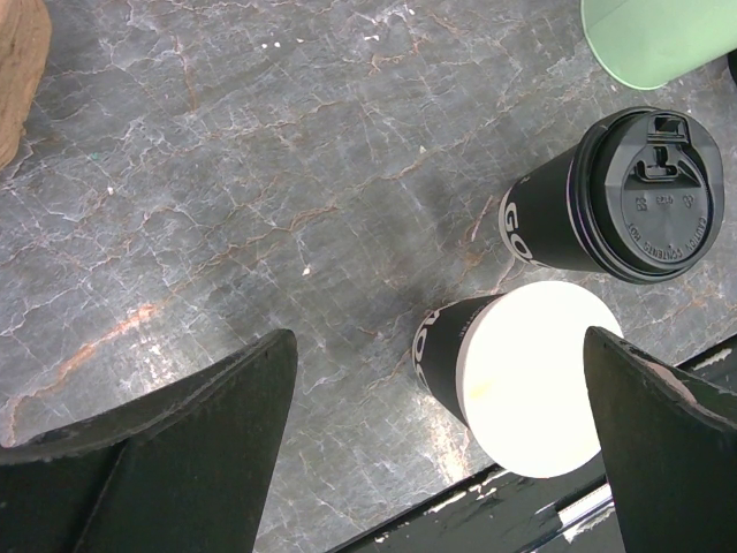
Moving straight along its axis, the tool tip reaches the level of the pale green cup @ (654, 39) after 25.6 cm.
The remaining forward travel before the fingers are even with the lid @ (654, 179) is 10.8 cm.
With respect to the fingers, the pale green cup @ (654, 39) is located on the right.
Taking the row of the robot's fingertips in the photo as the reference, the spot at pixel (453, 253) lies above it.
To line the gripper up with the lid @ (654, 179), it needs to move 10.5 cm to the right.
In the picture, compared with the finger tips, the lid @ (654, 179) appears higher.
